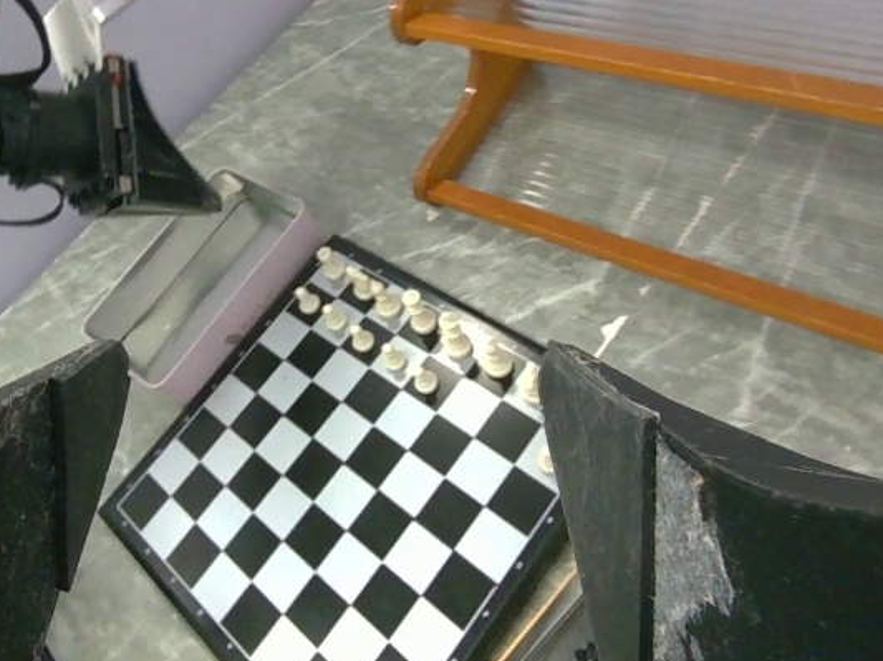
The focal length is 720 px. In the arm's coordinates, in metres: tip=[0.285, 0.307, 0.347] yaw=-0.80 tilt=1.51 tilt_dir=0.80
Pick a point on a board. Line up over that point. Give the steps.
Board: pixel (333, 511)
Spot straight below the gripper: (542, 635)
Error right in the picture ≈ -0.123 m
Error up in the picture ≈ 0.079 m
Picture right, in the arm's axes = (cos(yaw), sin(yaw)) = (cos(-0.80), sin(-0.80)) = (0.697, -0.717)
Picture up, in the arm's axes = (-sin(yaw), cos(yaw)) = (0.717, 0.697)
Move = error right · picture right + error up · picture up = -0.123 · (0.697, -0.717) + 0.079 · (0.717, 0.697) = (-0.029, 0.143) m
New position = tip + move = (0.285, 0.307) + (-0.029, 0.143) = (0.256, 0.450) m
Distance to move = √((-0.029)² + 0.143²) = 0.146 m
Lined up before the move (within 0.02 m)? 0.146 ≥ 0.02, so no
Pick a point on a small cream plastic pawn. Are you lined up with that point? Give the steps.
Small cream plastic pawn: pixel (308, 303)
Spot straight below the gripper: (542, 635)
Error right in the picture ≈ -0.145 m
Error up in the picture ≈ 0.241 m
Picture right, in the arm's axes = (cos(yaw), sin(yaw)) = (cos(-0.80), sin(-0.80)) = (0.697, -0.717)
Picture up, in the arm's axes = (-sin(yaw), cos(yaw)) = (0.717, 0.697)
Move = error right · picture right + error up · picture up = -0.145 · (0.697, -0.717) + 0.241 · (0.717, 0.697) = (0.072, 0.272) m
New position = tip + move = (0.285, 0.307) + (0.072, 0.272) = (0.357, 0.579) m
Distance to move = √(0.072² + 0.272²) = 0.281 m
Lined up (within 0.02 m)? 0.281 ≥ 0.02, so no
